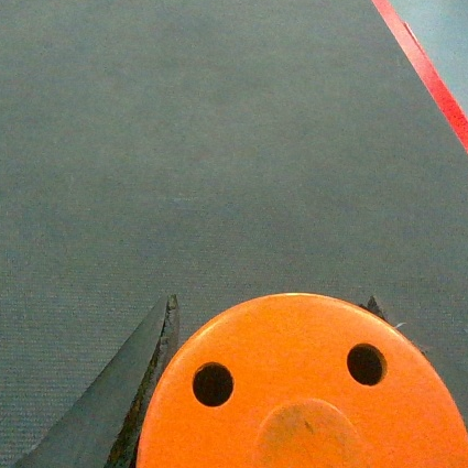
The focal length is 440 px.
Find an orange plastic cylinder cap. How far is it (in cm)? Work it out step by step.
Position in the image: (305, 393)
Edges: (160, 380), (442, 380)
Size in pixels = 442 - 160 = 282 px
Actual size: about 4.4 cm
Depth = focal length * actual size / size in pixels = 440 * 4.4 / 282 = 6.9 cm
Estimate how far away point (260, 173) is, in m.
0.371
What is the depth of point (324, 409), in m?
0.062
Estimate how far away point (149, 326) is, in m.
0.081
